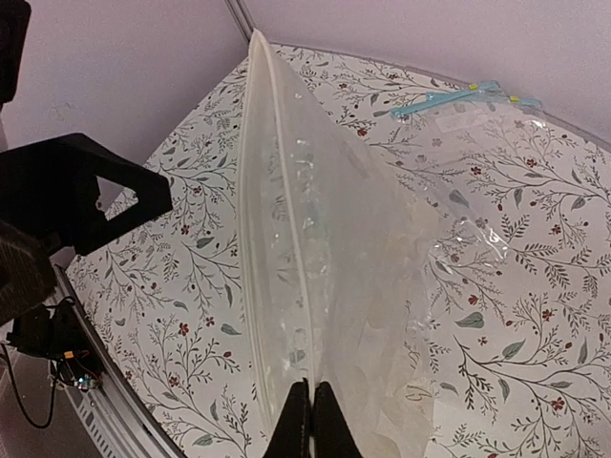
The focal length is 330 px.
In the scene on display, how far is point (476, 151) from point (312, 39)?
442 millimetres

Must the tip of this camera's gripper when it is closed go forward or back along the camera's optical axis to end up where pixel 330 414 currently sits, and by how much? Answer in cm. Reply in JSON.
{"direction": "back", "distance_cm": 2.1}

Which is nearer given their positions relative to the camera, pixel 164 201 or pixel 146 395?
pixel 164 201

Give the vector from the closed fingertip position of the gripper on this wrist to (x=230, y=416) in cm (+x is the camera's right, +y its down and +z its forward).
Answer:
(-9.6, 18.3, 25.8)

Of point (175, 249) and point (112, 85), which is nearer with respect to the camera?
point (175, 249)

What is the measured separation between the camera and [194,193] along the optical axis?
0.536 meters

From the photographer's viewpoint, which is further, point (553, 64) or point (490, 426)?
point (553, 64)

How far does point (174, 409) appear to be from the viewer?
0.372 meters

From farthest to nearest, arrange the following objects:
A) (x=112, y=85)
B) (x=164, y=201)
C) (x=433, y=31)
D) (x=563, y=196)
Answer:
(x=112, y=85) → (x=433, y=31) → (x=563, y=196) → (x=164, y=201)

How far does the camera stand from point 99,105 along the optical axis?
53.1cm

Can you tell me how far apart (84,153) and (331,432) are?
155mm

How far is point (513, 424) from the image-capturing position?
25.9 centimetres

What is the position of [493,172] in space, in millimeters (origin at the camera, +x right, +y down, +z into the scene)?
(258, -77, 398)

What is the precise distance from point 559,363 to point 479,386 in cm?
10.3

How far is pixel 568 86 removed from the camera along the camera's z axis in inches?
14.08

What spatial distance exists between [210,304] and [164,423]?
0.614ft

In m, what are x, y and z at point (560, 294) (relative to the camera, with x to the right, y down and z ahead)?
(0.303, 0.080, 0.301)

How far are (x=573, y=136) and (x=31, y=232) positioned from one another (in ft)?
2.087

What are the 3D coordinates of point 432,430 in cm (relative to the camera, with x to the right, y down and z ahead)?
(13.5, 21.8, 28.4)

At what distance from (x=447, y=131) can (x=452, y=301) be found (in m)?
0.257

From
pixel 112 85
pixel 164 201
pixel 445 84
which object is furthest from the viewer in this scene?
pixel 112 85

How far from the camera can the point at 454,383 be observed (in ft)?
0.990

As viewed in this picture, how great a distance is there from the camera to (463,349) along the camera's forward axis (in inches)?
12.42

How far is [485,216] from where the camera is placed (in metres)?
0.375

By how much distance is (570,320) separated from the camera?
0.285m

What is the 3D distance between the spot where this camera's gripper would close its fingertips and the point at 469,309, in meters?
0.305

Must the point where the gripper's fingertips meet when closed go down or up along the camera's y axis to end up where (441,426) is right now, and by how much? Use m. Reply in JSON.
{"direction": "down", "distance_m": 0.162}
